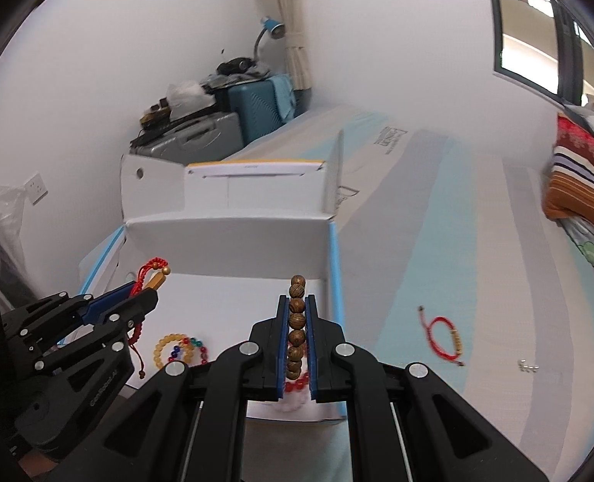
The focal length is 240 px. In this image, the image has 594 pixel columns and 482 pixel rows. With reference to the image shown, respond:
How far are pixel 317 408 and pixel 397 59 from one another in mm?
1316

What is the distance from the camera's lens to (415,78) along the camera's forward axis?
2.739 feet

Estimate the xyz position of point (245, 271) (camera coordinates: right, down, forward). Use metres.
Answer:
(-0.082, 0.049, 0.374)

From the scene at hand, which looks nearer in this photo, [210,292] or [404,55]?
[210,292]

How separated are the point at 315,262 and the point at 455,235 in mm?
349

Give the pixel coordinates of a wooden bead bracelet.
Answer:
(297,321)

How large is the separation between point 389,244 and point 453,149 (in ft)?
2.398

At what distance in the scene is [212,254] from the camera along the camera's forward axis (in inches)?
13.92

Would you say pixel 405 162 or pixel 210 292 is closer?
pixel 210 292

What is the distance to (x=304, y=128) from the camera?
3.134ft

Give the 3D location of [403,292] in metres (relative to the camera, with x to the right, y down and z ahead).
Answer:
(0.170, 0.082, 0.345)

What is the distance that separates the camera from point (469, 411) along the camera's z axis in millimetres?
39

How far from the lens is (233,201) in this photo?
1.740 feet

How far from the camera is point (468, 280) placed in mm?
350

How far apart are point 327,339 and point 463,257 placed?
45.5 cm

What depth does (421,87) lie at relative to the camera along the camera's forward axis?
0.846 meters

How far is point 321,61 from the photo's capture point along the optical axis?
1015mm

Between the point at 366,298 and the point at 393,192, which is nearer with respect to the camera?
the point at 366,298

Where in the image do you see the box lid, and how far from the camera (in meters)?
[255,187], 0.525 meters
